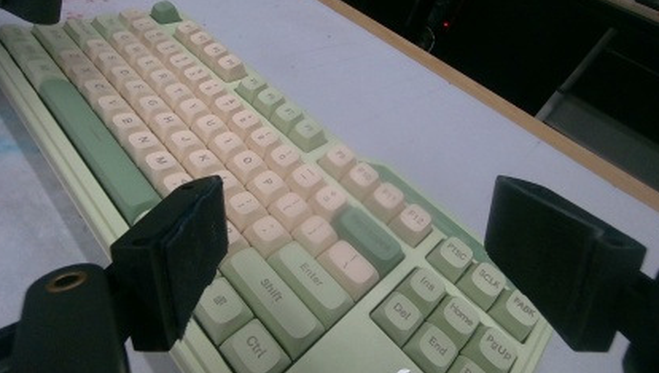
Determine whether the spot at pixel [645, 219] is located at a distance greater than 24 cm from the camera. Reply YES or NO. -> YES
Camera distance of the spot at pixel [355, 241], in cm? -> 17.1 cm
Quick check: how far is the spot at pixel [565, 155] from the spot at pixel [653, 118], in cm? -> 128.0 cm
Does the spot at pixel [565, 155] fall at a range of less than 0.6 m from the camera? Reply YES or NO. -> YES
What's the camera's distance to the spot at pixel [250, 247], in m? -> 0.156 m
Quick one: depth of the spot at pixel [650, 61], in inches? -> 46.9 in
